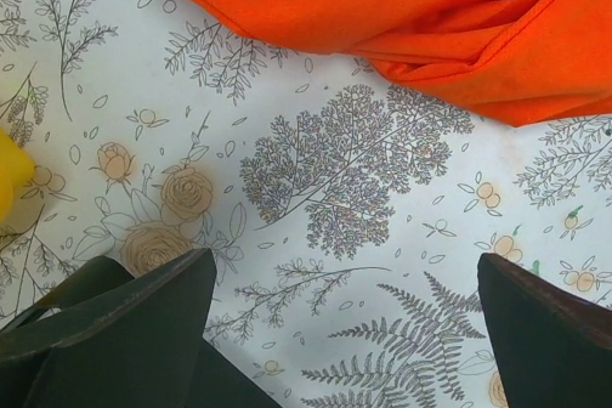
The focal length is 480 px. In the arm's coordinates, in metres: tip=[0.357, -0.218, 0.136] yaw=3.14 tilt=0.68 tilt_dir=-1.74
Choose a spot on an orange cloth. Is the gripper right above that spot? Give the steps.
Orange cloth: pixel (513, 15)
Spot straight below the gripper: (320, 193)
Error right in the picture ~ 0.085 m
Error up in the picture ~ 0.088 m
Picture right, in the arm's axes = (cos(yaw), sin(yaw)) = (cos(3.14), sin(3.14)) = (-1.000, 0.002)
Picture up, in the arm's axes = (-sin(yaw), cos(yaw)) = (-0.002, -1.000)
Move = error right * picture right + error up * picture up = 0.085 * (-1.000, 0.002) + 0.088 * (-0.002, -1.000) = (-0.085, -0.088) m
Target = tip + move = (0.357, -0.218) + (-0.085, -0.088) = (0.272, -0.306) m
Distance to move = sqrt((-0.085)**2 + (-0.088)**2) = 0.122 m
Lined up (within 0.02 m)? 0.122 >= 0.02, so no
